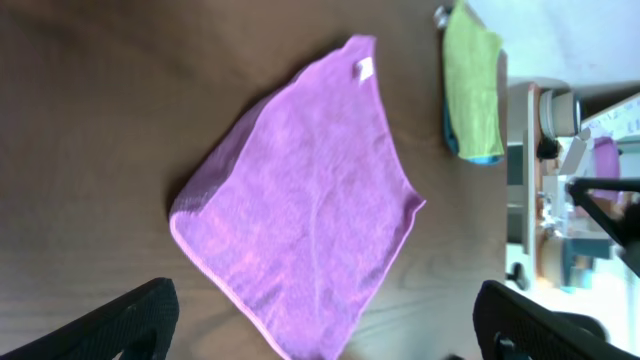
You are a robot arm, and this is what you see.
how far r the fingers from the white tag
I need it in inches. No need to be exact.
=> 15 inches.
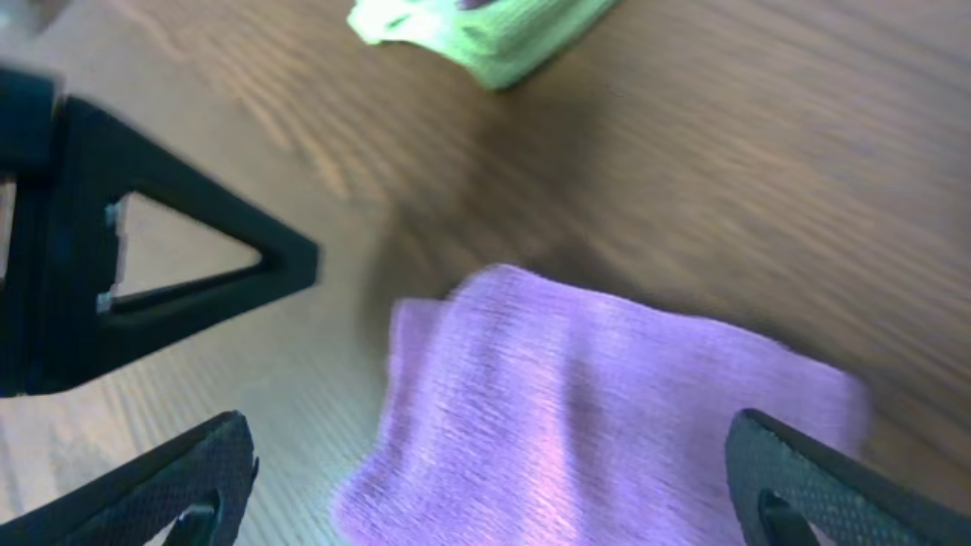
how far r the fingers from the purple cloth at (568, 392)
I need it in inches. No need to be exact.
=> 3 inches.
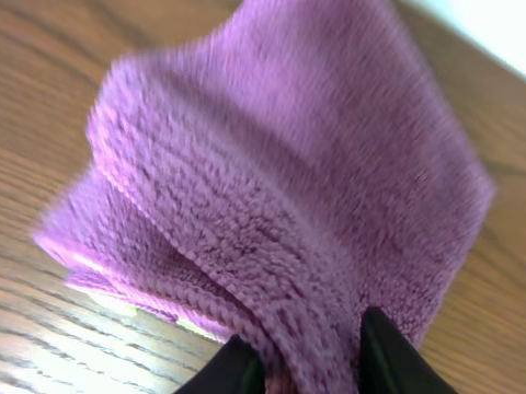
how far r the fingers from the purple cloth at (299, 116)
I need it in inches. No need to be exact.
=> 6 inches.
